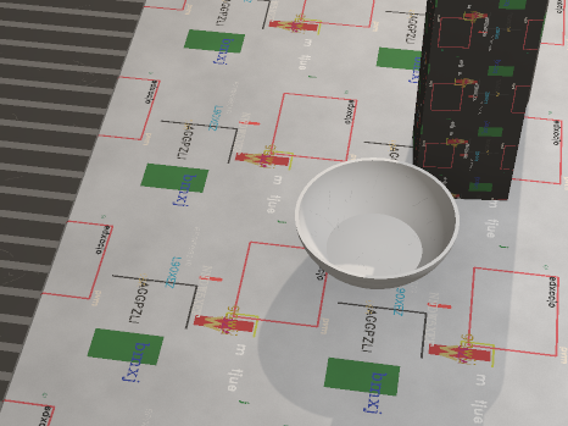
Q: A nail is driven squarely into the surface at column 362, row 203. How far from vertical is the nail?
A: ~48 degrees
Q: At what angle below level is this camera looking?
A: ~47 degrees
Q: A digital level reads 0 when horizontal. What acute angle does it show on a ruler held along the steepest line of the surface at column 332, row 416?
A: ~0 degrees
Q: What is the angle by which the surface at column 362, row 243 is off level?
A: ~0 degrees
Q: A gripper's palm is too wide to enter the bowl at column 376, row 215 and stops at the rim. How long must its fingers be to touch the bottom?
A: ~3.2 centimeters
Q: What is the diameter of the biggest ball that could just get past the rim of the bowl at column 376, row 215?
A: ~10.2 centimeters
